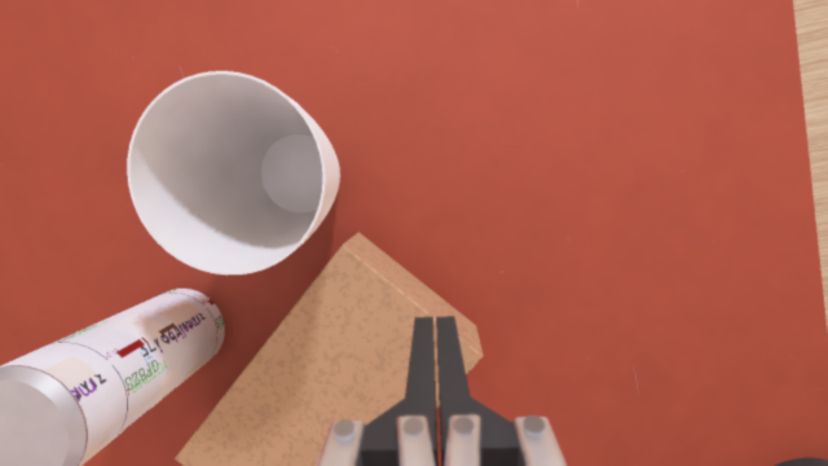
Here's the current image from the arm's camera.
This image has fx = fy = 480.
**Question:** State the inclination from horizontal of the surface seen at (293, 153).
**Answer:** Approx. 0°

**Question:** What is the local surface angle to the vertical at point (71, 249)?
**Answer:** Approx. 90°

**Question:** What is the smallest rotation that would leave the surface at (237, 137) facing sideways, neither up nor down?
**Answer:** Approx. 10°

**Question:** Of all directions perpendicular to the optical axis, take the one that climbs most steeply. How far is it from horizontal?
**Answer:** Approx. 8°

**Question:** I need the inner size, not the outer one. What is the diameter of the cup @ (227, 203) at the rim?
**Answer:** Approx. 0.081 m

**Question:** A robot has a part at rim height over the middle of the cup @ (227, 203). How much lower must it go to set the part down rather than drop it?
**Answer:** Approx. 0.106 m

